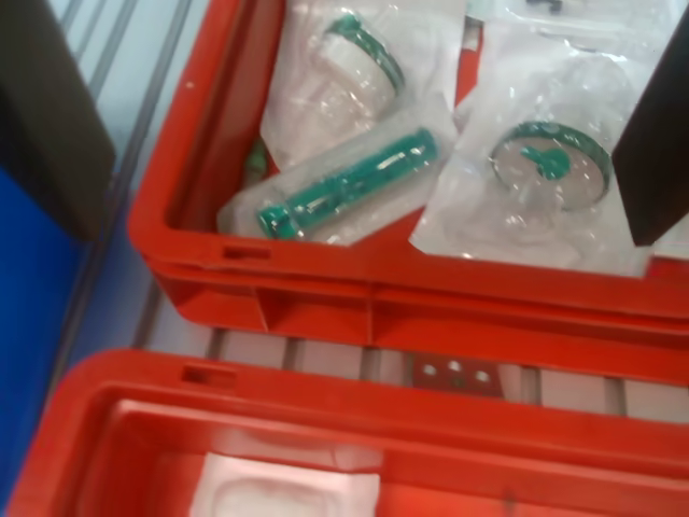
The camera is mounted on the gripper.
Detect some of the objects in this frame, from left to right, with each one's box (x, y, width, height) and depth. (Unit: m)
- blue plastic bin: [0, 168, 84, 346], 0.325 m
- red plastic bin: [9, 351, 680, 166], 0.268 m
- red plastic bin: [129, 0, 560, 386], 0.276 m
- white packet: [189, 453, 191, 64], 0.280 m
- white packet: [217, 96, 239, 150], 0.345 m
- white packet: [262, 0, 203, 169], 0.378 m
- white packet: [410, 23, 239, 253], 0.314 m

